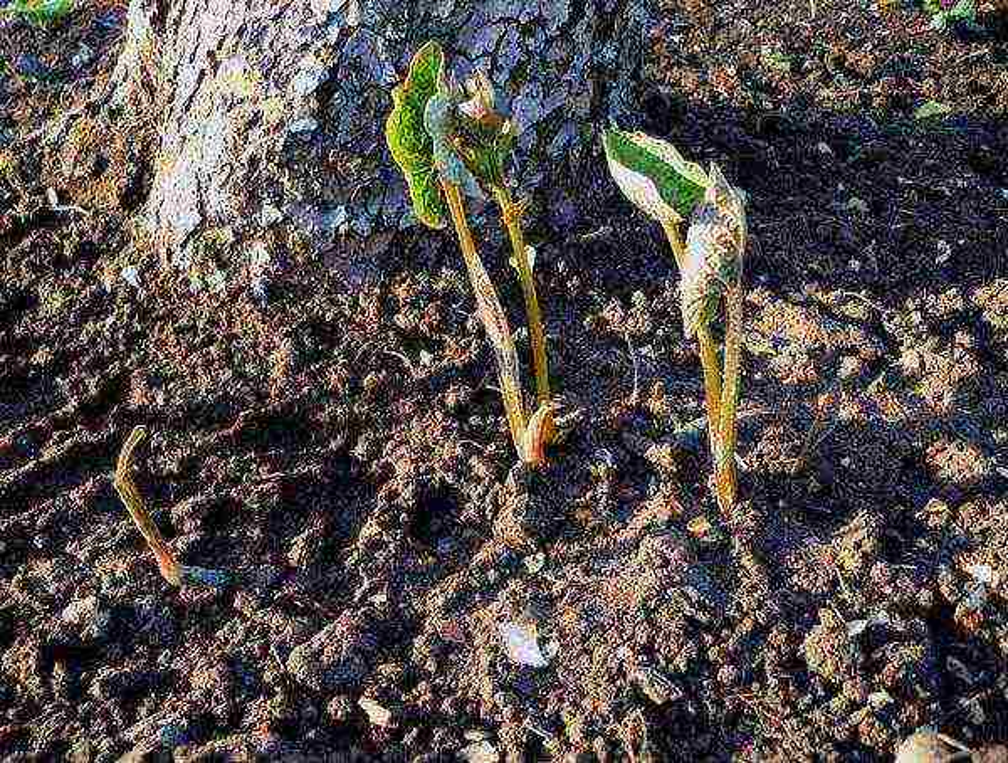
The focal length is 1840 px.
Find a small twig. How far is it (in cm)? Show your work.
Location: (152, 528)
Edge pixels: (120, 454), (190, 584)
Size in the image = sqrt((190 - 120)**2 + (584 - 454)**2) = 148 px
Physical size ~ 5.5 cm
Distance from the camera = focal length * physical size / size in the image = 1840 * 5.5 / 148 = 68.4 cm
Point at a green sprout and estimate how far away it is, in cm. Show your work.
Location: (439, 190)
Edge pixels: (422, 49), (543, 459)
Size in the image = sqrt((543 - 422)**2 + (459 - 49)**2) = 427 px
Physical size ~ 15.3 cm
Distance from the camera = focal length * physical size / size in the image = 1840 * 15.3 / 427 = 65.9 cm
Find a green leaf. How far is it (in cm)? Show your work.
Location: (417, 136)
Edge pixels: (417, 51), (424, 224)
Size in the image = sqrt((424 - 417)**2 + (224 - 51)**2) = 173 px
Physical size ~ 6.2 cm
Distance from the camera = focal length * physical size / size in the image = 1840 * 6.2 / 173 = 65.9 cm
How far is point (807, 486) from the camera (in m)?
0.727
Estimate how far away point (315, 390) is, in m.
0.773
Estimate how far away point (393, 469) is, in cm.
74.6
